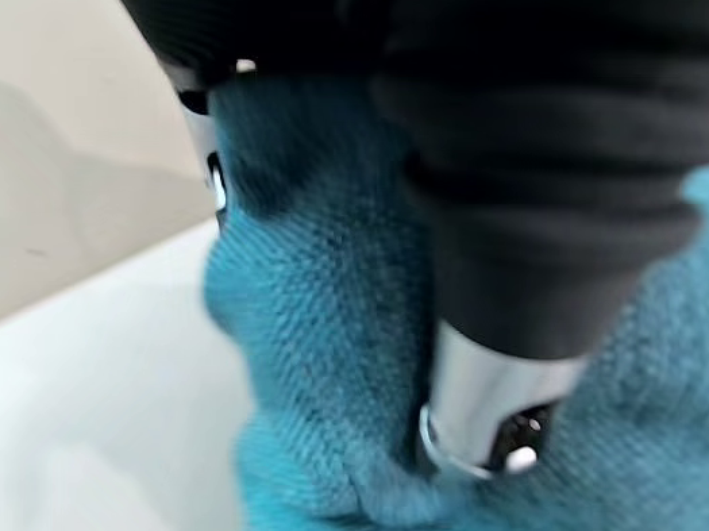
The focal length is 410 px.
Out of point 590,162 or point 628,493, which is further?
point 628,493

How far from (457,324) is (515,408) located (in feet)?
0.060

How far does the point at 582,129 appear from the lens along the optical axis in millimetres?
48

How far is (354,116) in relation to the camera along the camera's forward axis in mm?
68

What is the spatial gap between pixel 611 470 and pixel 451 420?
0.033 meters

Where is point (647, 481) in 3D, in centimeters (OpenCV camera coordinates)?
(5.6, 4.1, 7.8)

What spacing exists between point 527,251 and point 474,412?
0.033m

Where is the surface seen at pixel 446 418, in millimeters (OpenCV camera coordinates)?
(17, 28, 75)

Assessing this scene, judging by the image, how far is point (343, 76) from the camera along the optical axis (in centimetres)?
6.6

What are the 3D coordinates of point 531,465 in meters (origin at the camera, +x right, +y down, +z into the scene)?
(0.034, 0.039, 0.079)

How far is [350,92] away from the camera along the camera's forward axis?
67mm

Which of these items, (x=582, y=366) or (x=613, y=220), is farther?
(x=582, y=366)

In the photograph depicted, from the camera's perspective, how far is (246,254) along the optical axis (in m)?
0.074

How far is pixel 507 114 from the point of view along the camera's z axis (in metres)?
0.050

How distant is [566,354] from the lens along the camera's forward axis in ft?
0.209

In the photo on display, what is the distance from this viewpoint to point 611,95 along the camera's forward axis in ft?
0.156

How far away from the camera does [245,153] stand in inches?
2.78

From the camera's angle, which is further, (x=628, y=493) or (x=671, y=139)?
(x=628, y=493)

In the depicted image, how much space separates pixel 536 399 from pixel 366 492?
39mm

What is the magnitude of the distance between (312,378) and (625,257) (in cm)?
5.4

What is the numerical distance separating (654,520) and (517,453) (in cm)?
3.1
